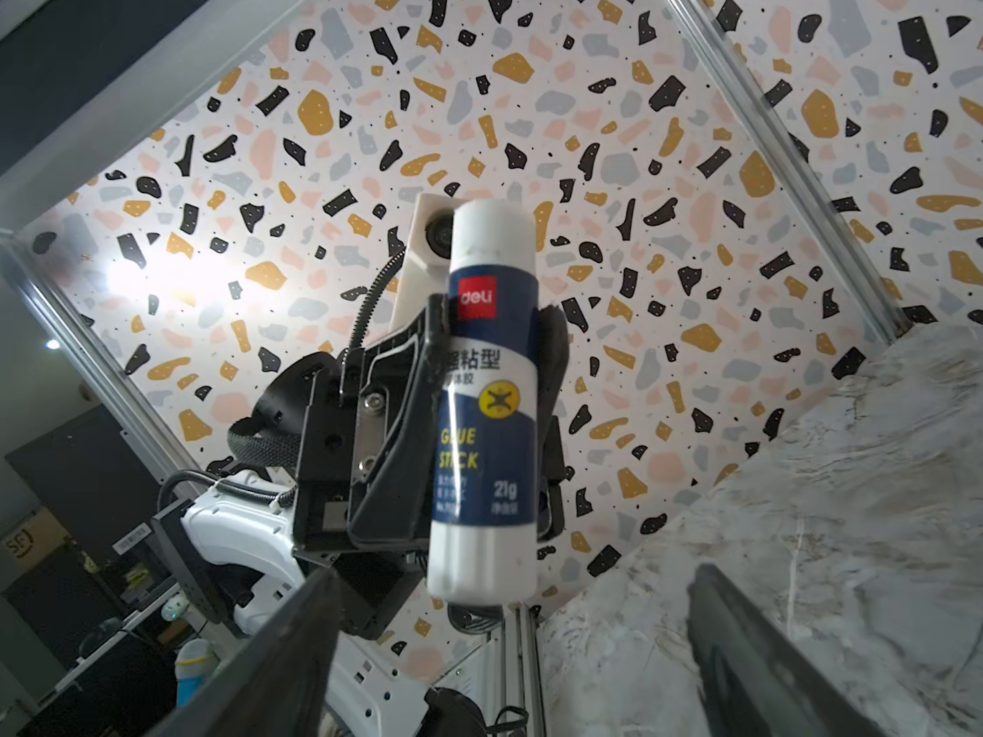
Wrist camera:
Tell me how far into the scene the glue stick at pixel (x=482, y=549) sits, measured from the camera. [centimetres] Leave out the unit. 9.6
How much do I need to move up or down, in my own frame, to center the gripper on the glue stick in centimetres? 0.6 up
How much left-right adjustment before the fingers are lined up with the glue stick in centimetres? 0.6 to the left
